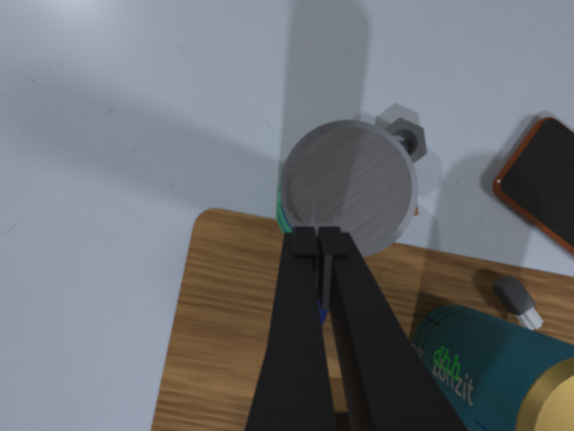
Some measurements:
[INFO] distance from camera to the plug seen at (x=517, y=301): 25.6 cm.
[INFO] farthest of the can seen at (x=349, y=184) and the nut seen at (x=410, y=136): The nut.
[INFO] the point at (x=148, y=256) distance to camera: 26.2 cm.
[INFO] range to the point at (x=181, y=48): 27.1 cm.
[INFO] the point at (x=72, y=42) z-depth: 26.8 cm.
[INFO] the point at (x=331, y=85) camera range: 27.5 cm.
